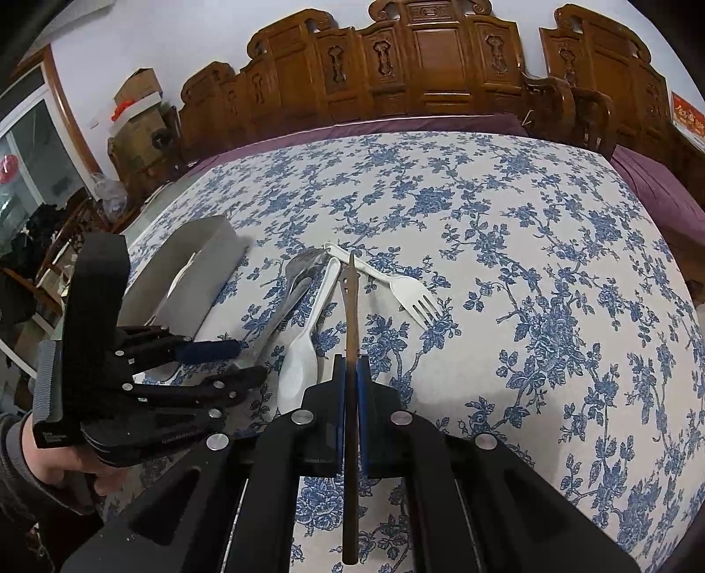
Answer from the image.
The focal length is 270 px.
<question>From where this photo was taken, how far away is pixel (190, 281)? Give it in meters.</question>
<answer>0.249 m</answer>
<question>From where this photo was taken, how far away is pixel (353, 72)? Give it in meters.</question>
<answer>0.907 m</answer>
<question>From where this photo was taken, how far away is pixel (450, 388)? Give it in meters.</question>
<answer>0.167 m</answer>
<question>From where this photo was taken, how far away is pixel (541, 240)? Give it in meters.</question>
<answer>0.224 m</answer>
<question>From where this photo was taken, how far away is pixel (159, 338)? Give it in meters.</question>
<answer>0.178 m</answer>
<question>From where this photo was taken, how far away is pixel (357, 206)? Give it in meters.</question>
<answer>0.332 m</answer>
